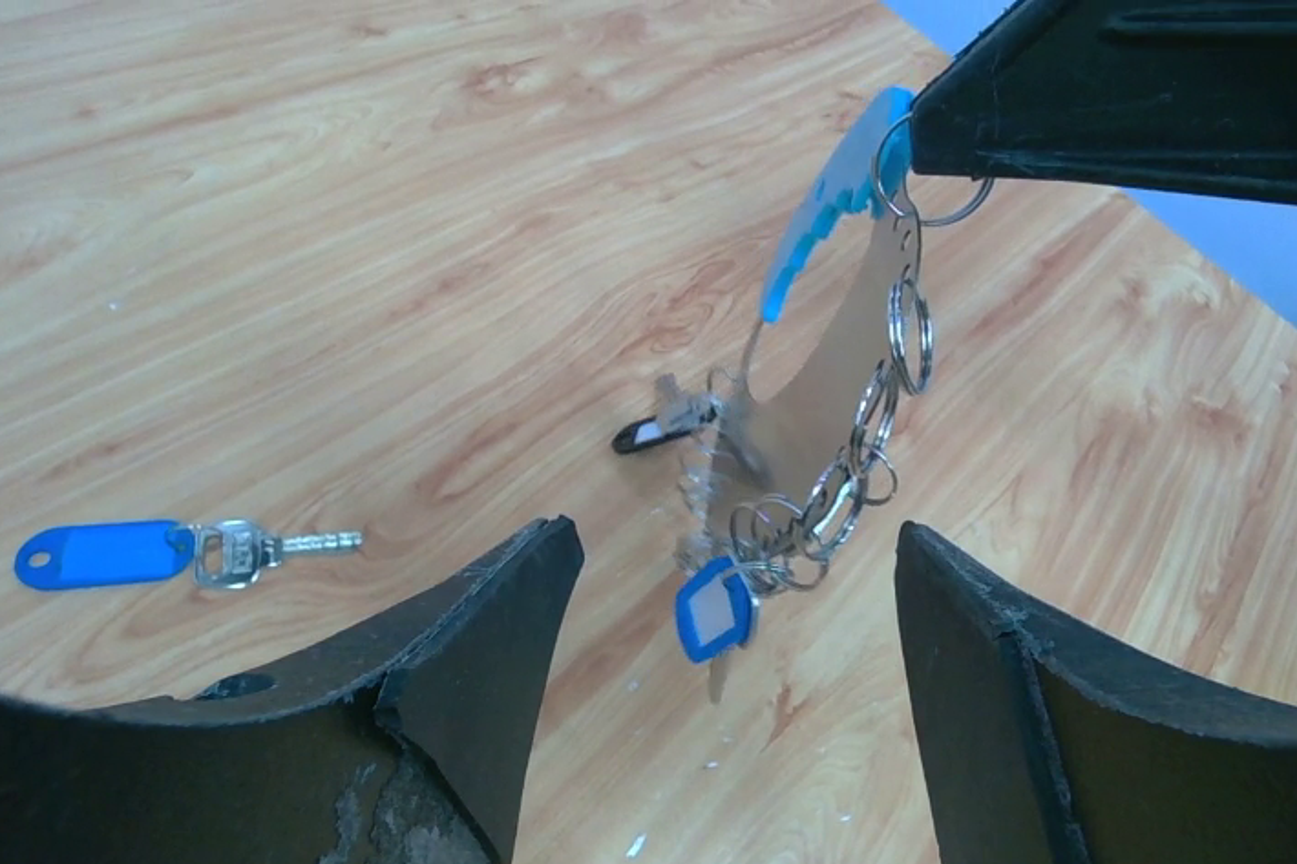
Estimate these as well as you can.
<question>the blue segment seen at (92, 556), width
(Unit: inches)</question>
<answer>0.8 in</answer>
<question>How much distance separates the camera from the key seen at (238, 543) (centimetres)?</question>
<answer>27.5 cm</answer>
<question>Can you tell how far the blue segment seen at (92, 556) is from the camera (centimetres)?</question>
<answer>25.8 cm</answer>
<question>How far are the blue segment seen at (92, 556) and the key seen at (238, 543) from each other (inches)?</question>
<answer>1.6 in</answer>
